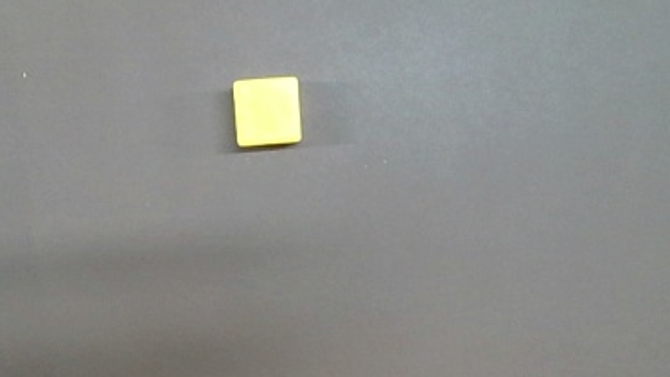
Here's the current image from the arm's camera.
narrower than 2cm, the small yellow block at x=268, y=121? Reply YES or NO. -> NO
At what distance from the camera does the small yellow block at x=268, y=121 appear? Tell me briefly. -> 54.3cm.
